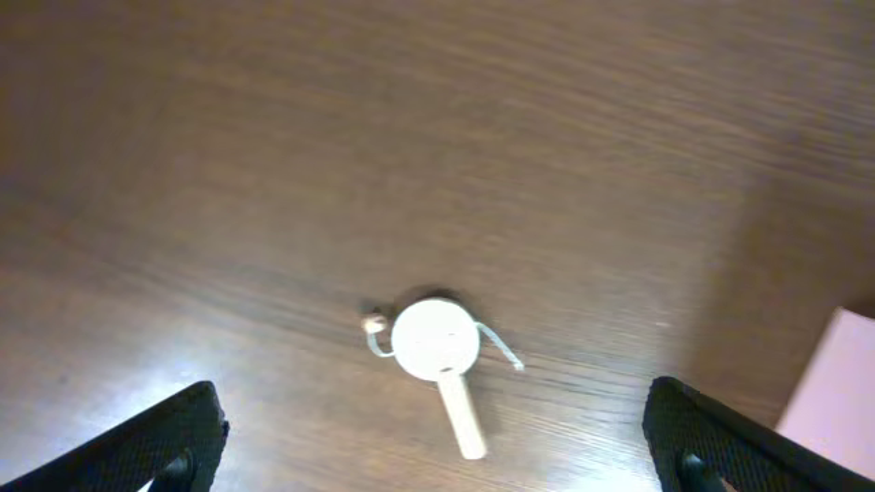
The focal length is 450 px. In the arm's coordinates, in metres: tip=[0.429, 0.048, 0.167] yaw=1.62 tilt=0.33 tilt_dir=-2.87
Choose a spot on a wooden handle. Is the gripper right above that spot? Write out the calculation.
Wooden handle: at (451, 383)
Going straight down, the gripper lands at: (459, 264)
Offset right in the picture ≈ -0.003 m
Offset up in the picture ≈ -0.071 m
Picture right, in the arm's axes = (cos(yaw), sin(yaw)) = (cos(1.62), sin(1.62)) = (-0.049, 0.999)
Picture up, in the arm's axes = (-sin(yaw), cos(yaw)) = (-0.999, -0.049)
Move = offset right × picture right + offset up × picture up = -0.003 × (-0.049, 0.999) + (-0.071) × (-0.999, -0.049) = (0.071, 0.000) m
Target = tip + move = (0.429, 0.048) + (0.071, 0.000) = (0.500, 0.048) m
Length of the move = √(0.071² + 0.000²) = 0.071 m
Lined up (within 0.02 m)? 0.071 ≥ 0.02, so no
